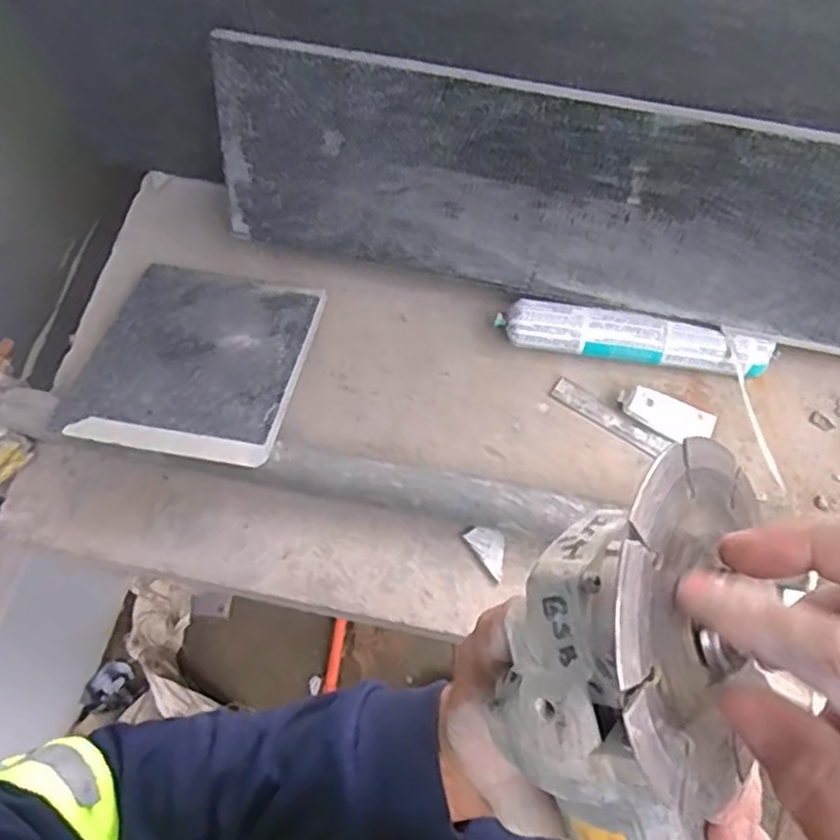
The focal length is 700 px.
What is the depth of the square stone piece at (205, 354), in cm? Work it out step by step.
Edges: (55, 421), (324, 292)
True size ≈ 29.9 cm
Size in pixels = √((324 - 55)² + (421 - 292)²) = 298 px
Depth = focal length · true size / size in pixels = 700 · 29.9 / 298 = 70.2 cm
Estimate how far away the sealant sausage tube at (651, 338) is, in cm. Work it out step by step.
Edges: (496, 319), (772, 356)
True size ≈ 28.8 cm
Size in pixels = √((772 - 496)² + (356 - 319)²) = 278 px
Depth = focal length · true size / size in pixels = 700 · 28.8 / 278 = 72.5 cm
